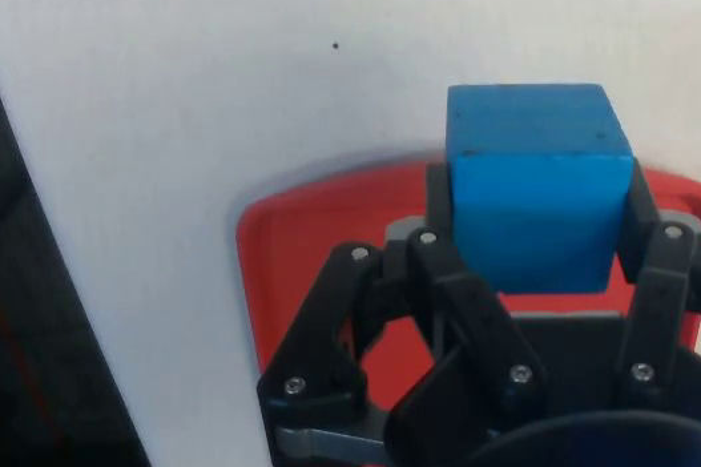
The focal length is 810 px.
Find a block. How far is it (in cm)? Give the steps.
Position in the image: (535, 184)
Edge pixels: (451, 188), (628, 188)
Apparent size = 628 - 451 = 177 px
Real size ≈ 4.3 cm
Distance from the camera = focal length × real size / apparent size = 810 × 4.3 / 177 = 19.7 cm
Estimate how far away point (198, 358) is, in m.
0.499
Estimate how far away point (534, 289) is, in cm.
21.8
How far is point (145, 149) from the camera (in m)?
0.419
